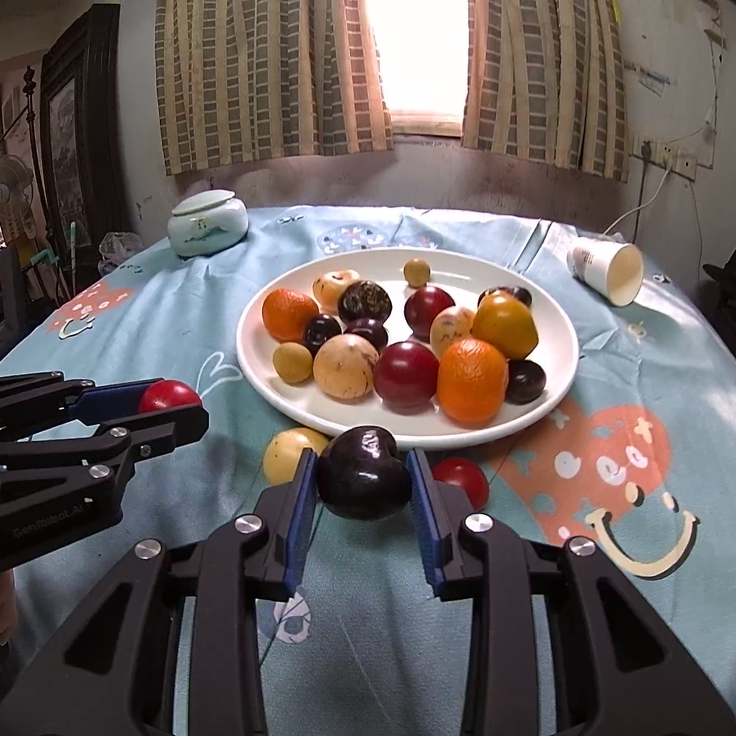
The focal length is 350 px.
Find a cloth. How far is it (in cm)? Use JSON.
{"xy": [653, 351], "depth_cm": 23.7}
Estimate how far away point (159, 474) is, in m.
0.18
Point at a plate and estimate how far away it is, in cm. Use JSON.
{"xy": [556, 373], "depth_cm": 20.2}
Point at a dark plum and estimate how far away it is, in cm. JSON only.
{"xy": [363, 474], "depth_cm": 11.1}
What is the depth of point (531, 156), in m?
0.67
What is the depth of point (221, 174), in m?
1.07
